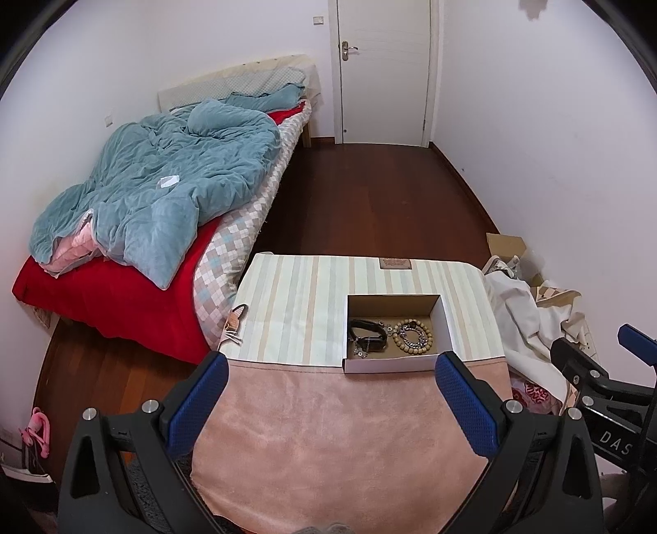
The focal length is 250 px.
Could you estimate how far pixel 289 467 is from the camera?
12.25 inches

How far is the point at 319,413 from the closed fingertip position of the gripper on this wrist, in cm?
30.6

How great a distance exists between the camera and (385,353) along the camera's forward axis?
1.432 ft

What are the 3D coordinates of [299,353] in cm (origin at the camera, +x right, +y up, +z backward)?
(-5.7, -13.7, -44.5)

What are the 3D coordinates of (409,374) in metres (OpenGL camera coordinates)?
(0.139, -0.169, -0.408)

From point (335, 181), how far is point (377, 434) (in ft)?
5.431

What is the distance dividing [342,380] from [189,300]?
38.6 cm

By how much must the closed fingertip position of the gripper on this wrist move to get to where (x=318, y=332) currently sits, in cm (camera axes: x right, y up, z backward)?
(-2.2, -6.8, -34.1)

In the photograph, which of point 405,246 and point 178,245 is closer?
point 178,245

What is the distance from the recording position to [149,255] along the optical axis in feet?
1.537

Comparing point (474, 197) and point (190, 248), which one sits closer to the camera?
point (190, 248)

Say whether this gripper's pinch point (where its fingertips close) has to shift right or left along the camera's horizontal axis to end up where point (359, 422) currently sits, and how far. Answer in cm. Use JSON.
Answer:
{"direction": "right", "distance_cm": 4.8}

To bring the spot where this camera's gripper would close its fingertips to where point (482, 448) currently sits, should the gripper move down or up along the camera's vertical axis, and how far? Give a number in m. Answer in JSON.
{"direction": "down", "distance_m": 0.022}

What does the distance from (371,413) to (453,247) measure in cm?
113.8

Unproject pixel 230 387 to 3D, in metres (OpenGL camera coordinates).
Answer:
(-0.181, -0.198, -0.399)

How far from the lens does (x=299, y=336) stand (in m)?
0.468

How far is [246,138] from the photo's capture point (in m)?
0.937

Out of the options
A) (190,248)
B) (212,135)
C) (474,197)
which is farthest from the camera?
(474,197)

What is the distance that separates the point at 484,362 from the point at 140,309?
0.842 m

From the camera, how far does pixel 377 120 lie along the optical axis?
202.5 centimetres

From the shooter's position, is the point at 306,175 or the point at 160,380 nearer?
the point at 160,380

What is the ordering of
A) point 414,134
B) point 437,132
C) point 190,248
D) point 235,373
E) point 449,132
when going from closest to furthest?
point 235,373 → point 190,248 → point 449,132 → point 437,132 → point 414,134

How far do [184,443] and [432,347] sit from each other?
452 mm

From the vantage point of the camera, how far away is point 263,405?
381 mm

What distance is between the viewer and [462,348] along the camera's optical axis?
42.9 centimetres

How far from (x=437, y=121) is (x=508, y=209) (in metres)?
1.363

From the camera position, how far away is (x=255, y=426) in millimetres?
356
